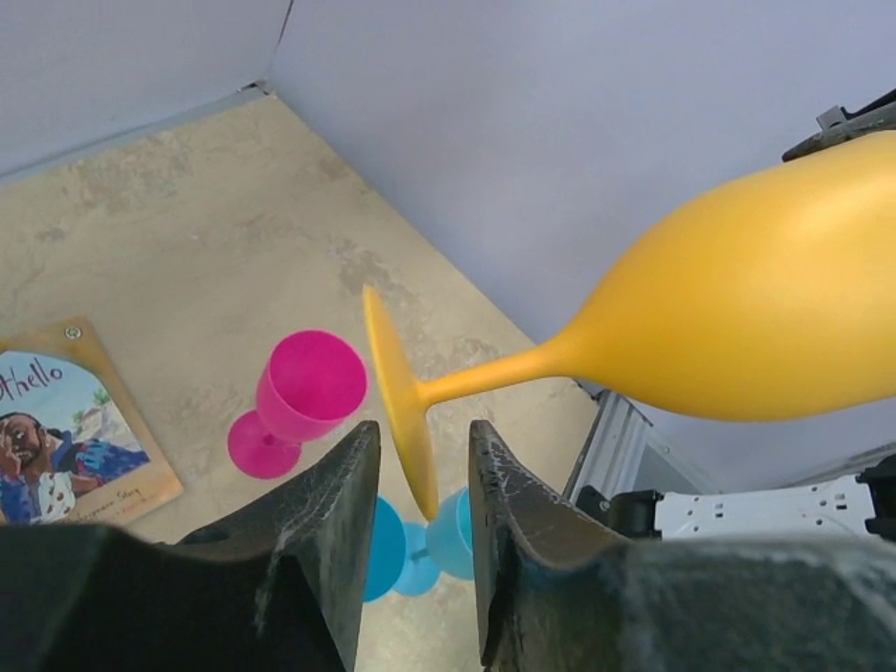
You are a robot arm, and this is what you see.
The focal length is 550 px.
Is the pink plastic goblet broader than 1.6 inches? Yes.
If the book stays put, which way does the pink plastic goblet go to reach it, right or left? left
